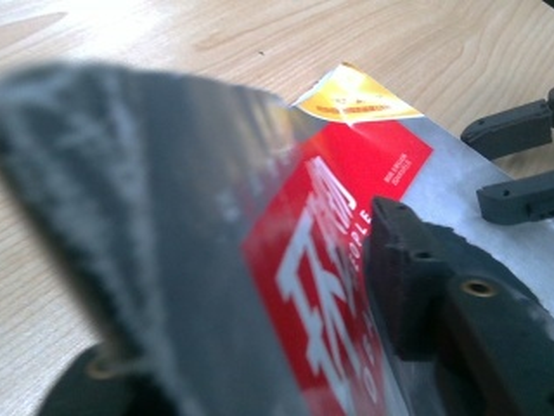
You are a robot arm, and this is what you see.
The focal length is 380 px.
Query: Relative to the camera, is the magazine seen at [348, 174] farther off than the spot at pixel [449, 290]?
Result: Yep
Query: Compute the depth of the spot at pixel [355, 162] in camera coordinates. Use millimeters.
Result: 173 mm
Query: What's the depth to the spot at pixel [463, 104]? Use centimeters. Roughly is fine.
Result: 22 cm
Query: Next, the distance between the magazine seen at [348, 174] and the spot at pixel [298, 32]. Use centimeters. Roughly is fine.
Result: 10 cm
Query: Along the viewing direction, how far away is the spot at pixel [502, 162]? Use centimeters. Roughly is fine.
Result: 20 cm
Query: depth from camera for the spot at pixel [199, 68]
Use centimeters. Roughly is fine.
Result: 19 cm
